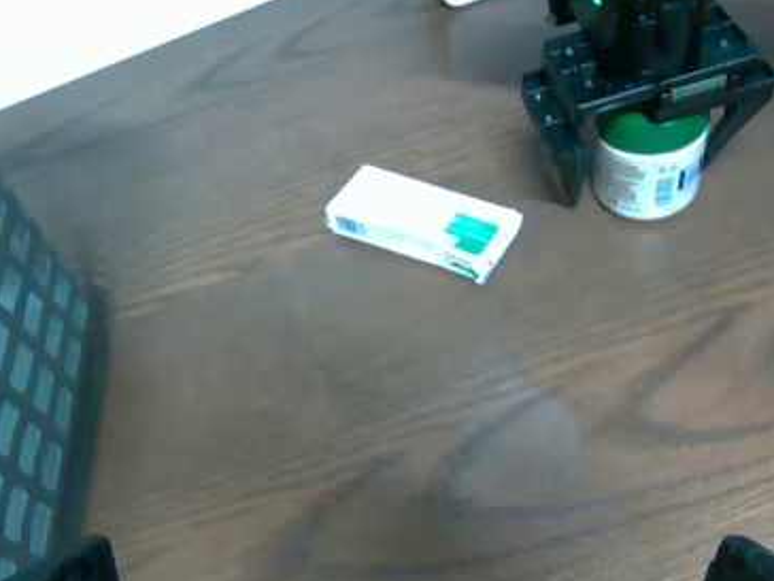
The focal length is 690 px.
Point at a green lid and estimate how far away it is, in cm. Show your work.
Location: (628, 133)
Opposite edges: (598, 133), (702, 133)
Apparent size = 702 − 598 = 104 px
Actual size ≈ 5.9 cm
Depth = focal length × actual size ÷ apparent size = 690 × 5.9 ÷ 104 = 39.1 cm
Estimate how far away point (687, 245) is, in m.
0.436
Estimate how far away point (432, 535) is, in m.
0.366
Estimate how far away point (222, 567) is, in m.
0.379
